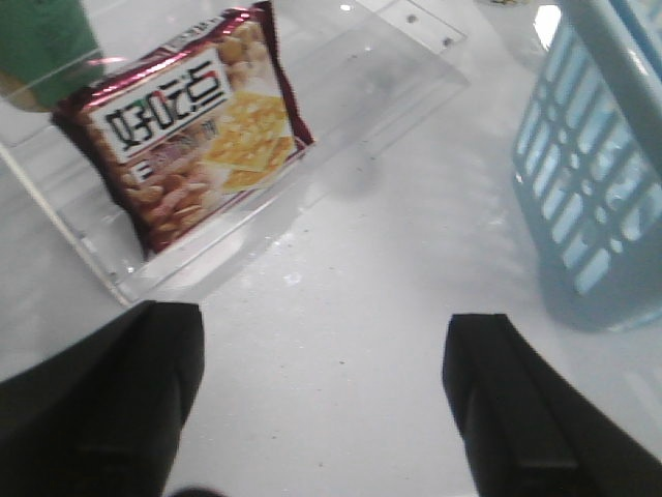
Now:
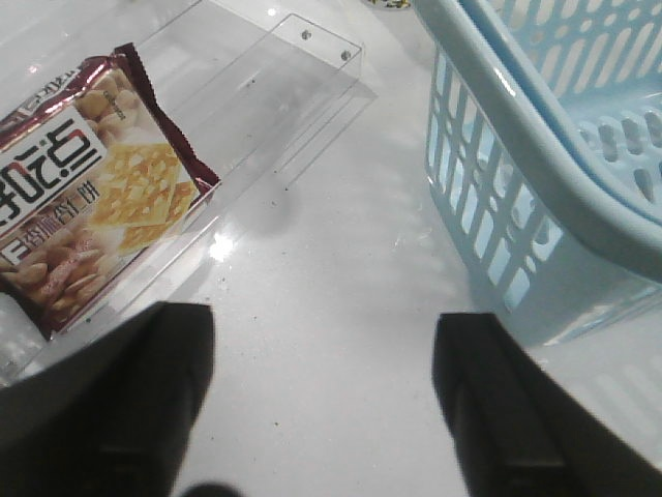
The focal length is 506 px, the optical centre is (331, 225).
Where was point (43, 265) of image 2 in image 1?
[160, 188]
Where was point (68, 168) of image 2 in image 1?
[199, 104]
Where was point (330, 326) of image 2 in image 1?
[401, 287]
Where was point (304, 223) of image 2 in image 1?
[387, 191]
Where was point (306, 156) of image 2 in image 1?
[395, 131]
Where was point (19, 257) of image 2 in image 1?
[143, 176]
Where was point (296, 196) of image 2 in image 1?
[382, 166]
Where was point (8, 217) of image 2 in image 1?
[143, 139]
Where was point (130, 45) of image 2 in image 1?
[268, 2]
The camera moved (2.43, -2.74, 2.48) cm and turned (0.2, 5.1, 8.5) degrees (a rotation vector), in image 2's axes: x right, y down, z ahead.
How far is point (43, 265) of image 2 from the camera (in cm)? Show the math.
In image 1: (160, 188)
Lens distortion: small
With the camera's turn undone = (160, 188) rotated by (-0.2, -5.1, -8.5) degrees = (105, 218)
Parallax in x = 105 - 43 = 62 px
Pixels from centre = 105 - 331 = -226 px
Depth = (focal length * move right - pixels from centre * move ahead) / parallax = (506 * 2.43 - (-226) * 2.48) / 62 = (1229.58 - (-560.48)) / 62 = 1790.06 / 62 = 28.9 cm
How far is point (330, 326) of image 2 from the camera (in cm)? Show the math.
In image 1: (401, 287)
Lens distortion: small
With the camera's turn undone = (401, 287) rotated by (-0.2, -5.1, -8.5) degrees = (364, 281)
Parallax in y = 281 - 326 = -45 px
Pixels from centre = 281 - 225 = 56 px
Depth = (focal length * move down - pixels from centre * move ahead) / parallax = (506 * (-2.74) - 56 * 2.48) / (-45) = (-1386.44 - 138.88) / (-45) = -1525.32 / (-45) = 33.9 cm
